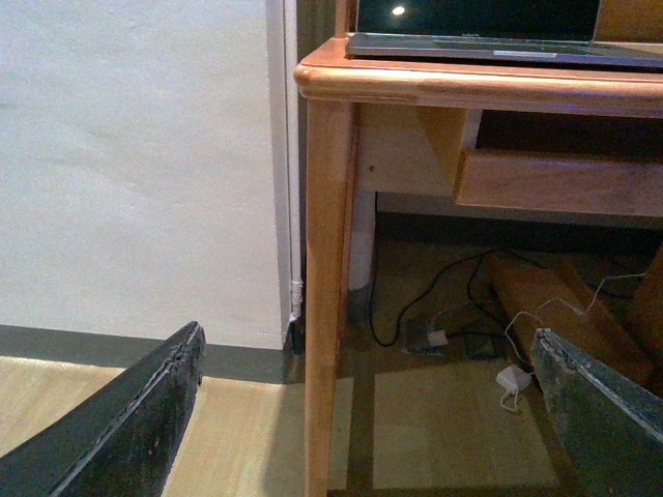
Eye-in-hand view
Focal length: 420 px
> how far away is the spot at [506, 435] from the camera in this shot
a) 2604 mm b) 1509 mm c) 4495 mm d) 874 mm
d
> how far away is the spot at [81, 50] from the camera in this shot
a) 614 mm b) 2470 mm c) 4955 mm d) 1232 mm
a
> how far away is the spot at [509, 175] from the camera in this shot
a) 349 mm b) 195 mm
a
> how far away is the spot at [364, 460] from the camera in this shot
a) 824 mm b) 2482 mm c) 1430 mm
a
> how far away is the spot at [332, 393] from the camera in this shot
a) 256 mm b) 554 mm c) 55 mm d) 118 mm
b
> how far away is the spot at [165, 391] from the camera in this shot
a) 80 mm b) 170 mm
a
